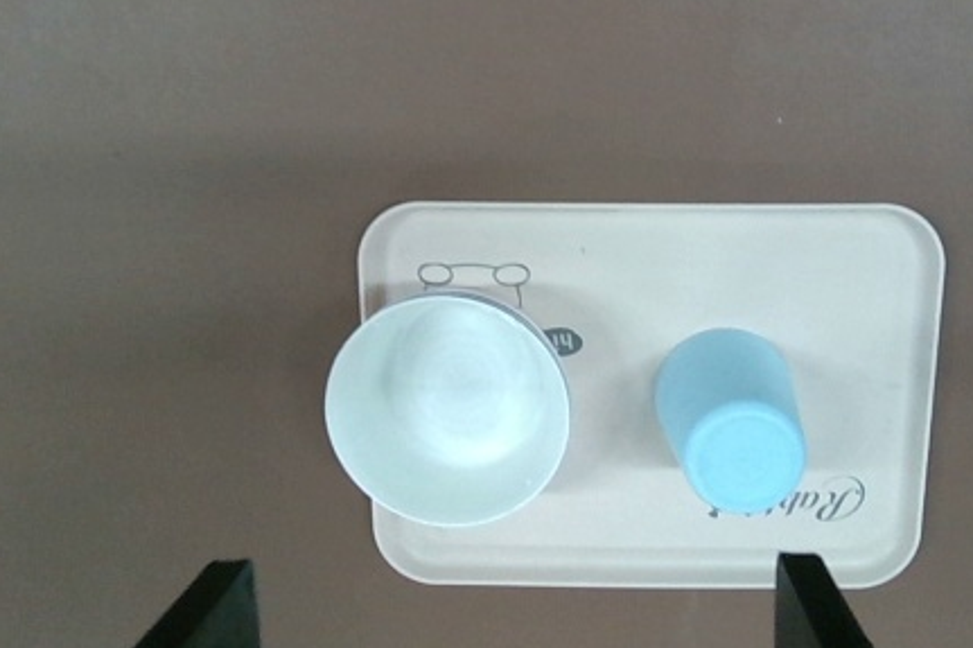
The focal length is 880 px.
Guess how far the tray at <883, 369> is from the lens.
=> about 47.1 centimeters
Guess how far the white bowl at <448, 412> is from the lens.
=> about 46.5 centimeters
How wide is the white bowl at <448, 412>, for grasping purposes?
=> about 11.8 centimeters
